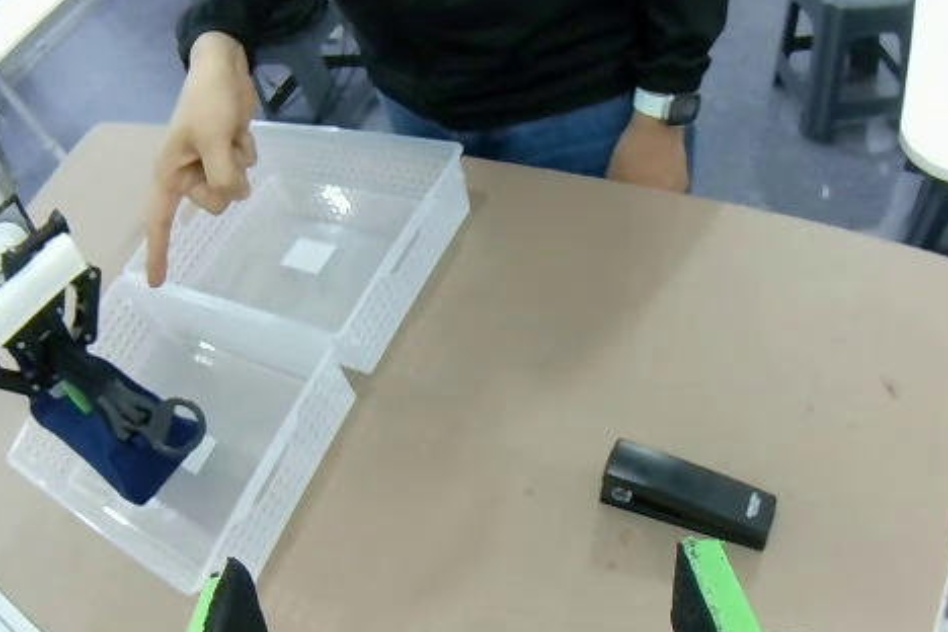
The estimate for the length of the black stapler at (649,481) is 11.0 cm.
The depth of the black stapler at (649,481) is 45.7 cm.
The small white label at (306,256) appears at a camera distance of 68.1 cm.
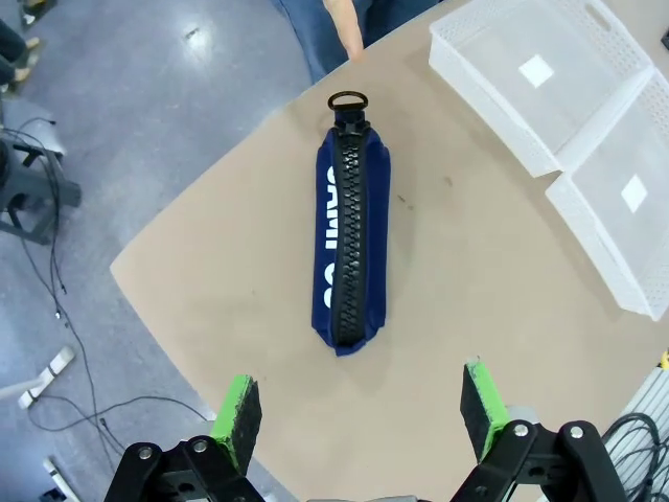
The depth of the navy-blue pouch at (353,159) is 31.8 cm.
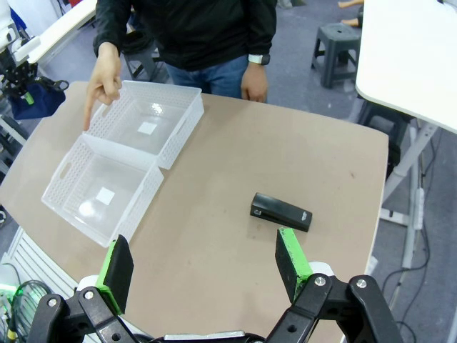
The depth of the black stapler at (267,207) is 45.7 cm.
